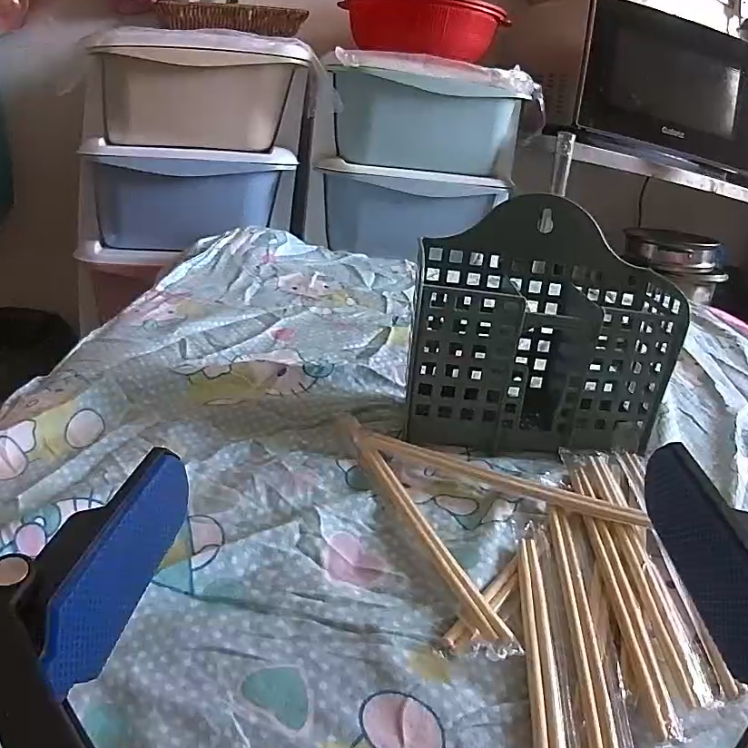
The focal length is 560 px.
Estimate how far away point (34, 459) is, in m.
0.258
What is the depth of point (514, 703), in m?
0.173
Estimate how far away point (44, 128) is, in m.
0.915
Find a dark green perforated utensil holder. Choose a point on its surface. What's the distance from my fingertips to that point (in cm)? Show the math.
Where the fingertips would meet: pixel (404, 451), depth: about 13.1 cm
Dark green perforated utensil holder: pixel (546, 343), depth: about 33.6 cm
Ahead = object depth - fingertip depth = 33.6 - 13.1 = 20.5 cm
Right of the fingertips: about 8.6 cm
Down from the fingertips: about -1.1 cm
Distance = sqrt(ahead^2 + right^2 + down^2) = sqrt(20.5^2 + 8.6^2 + (-1.1)^2) = 22.3 cm
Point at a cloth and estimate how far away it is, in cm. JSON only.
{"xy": [279, 679], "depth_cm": 17.2}
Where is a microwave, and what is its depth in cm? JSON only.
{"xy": [622, 68], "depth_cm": 87.4}
